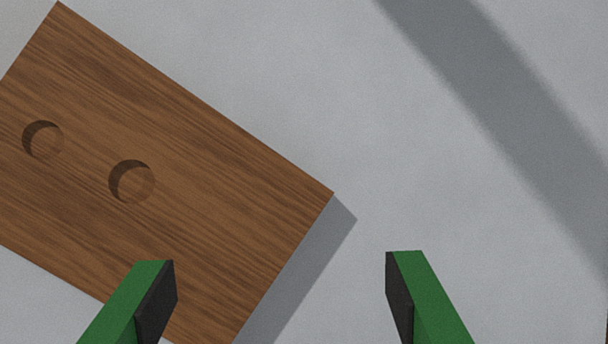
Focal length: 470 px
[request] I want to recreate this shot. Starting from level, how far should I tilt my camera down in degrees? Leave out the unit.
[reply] 79
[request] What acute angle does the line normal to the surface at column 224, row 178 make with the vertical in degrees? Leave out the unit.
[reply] 0
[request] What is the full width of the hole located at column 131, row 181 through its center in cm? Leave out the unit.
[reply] 2.5
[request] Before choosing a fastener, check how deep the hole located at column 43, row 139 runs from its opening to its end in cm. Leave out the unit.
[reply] 0.3
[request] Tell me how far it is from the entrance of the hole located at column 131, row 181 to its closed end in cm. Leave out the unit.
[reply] 0.4
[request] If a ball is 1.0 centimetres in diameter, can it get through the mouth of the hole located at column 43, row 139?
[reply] Yes.
